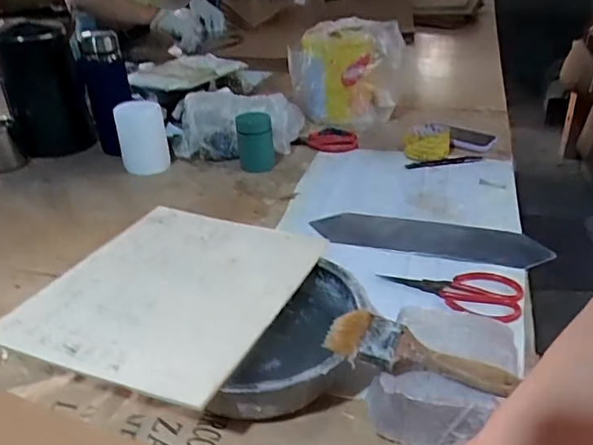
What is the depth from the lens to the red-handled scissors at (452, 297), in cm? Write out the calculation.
Edge pixels: (377, 274), (522, 313)
Physical size parallel to the image plane ≈ 18.7 cm
Apparent size = sqrt((522 - 377)^2 + (313 - 274)^2) = 150 px
Focal length ≈ 540 px
Depth = focal length * physical size / apparent size = 540 * 18.7 / 150 = 67.3 cm
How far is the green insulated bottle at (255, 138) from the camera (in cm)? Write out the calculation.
Edge pixels: (251, 111), (258, 173)
Physical size parallel to the image plane ≈ 11.3 cm
Apparent size = sqrt((258 - 251)^2 + (173 - 111)^2) = 62 px
Depth = focal length * physical size / apparent size = 540 * 11.3 / 62 = 98.4 cm
